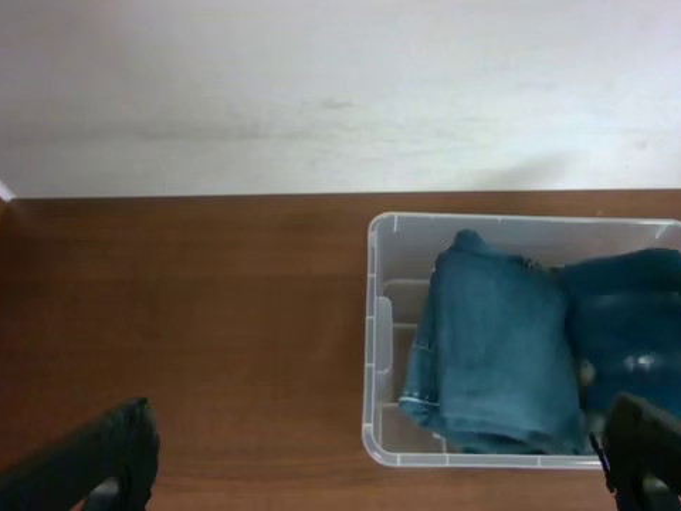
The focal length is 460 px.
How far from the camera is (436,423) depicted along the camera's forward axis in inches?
17.42

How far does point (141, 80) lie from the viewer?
0.587 meters

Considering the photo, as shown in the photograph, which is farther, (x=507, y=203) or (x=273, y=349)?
(x=507, y=203)

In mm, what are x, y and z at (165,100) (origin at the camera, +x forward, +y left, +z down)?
(612, 222, -199)

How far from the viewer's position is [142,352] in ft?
2.024

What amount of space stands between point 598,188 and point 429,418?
51.5 cm

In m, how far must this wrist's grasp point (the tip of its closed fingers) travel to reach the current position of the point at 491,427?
0.382

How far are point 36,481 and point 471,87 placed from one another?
0.600m

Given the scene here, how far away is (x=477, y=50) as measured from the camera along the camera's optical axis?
1.744 feet

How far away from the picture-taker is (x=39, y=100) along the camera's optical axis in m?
0.619

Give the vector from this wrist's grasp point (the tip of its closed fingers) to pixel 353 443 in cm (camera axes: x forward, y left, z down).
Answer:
(44.0, -0.8, 18.4)

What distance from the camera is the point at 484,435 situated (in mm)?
435

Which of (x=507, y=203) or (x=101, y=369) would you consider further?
(x=507, y=203)

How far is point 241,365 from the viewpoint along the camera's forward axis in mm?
597

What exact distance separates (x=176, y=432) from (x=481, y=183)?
0.554 metres

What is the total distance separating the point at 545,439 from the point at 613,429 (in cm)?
40.1

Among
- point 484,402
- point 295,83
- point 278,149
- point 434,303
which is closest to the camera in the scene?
point 484,402

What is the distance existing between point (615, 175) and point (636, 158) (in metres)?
0.042

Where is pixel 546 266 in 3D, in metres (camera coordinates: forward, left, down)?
(0.582, -0.272, 0.014)

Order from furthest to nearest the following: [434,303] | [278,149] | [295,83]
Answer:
1. [278,149]
2. [295,83]
3. [434,303]

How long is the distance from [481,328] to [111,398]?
17.75 inches

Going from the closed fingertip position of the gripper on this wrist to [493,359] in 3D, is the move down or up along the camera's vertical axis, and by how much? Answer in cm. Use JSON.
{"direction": "down", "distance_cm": 7.3}

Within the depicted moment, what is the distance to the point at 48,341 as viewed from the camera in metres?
0.635

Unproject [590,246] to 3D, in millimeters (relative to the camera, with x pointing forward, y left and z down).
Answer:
(552, -316, -12)

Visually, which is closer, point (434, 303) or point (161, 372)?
point (434, 303)

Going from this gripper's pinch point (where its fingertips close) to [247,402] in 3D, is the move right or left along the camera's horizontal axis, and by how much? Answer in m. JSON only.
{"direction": "left", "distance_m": 0.120}

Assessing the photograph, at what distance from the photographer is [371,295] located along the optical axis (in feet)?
1.589
